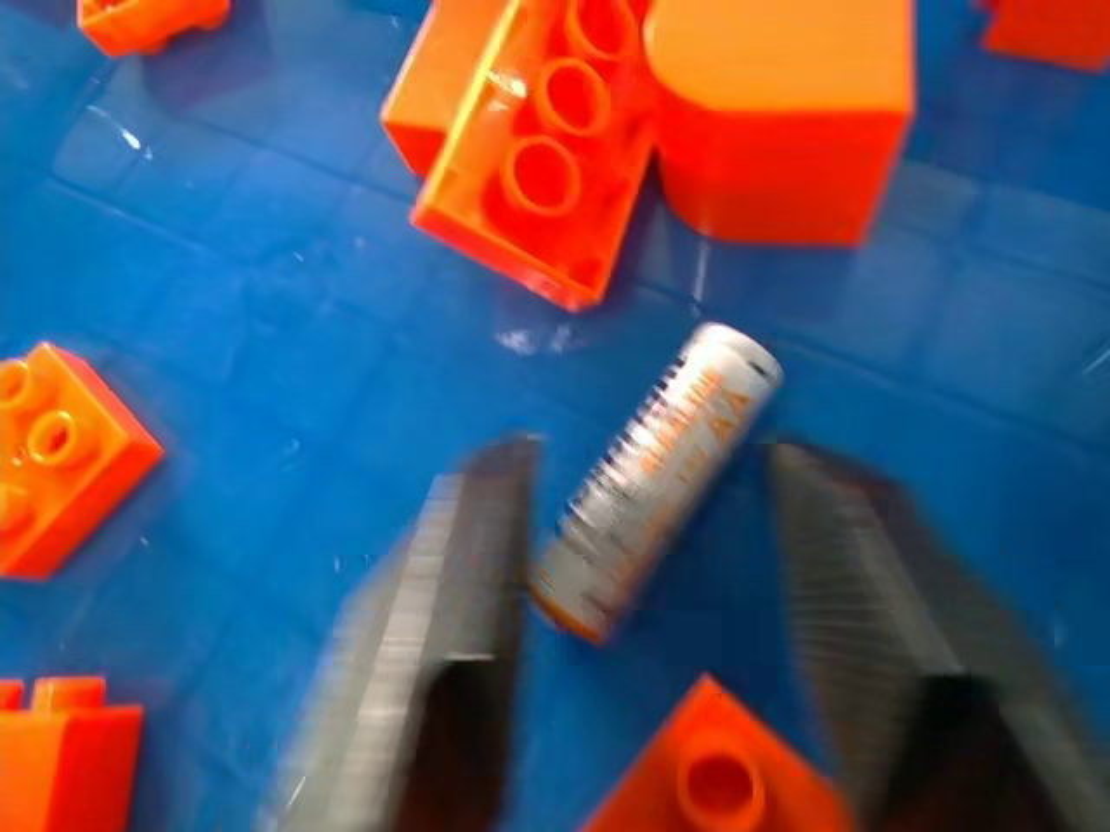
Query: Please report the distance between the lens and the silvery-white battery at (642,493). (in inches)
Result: Close to 4.0 inches.
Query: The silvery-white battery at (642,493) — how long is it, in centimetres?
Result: Probably 5.2 centimetres.
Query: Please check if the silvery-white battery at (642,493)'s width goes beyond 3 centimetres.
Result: No.
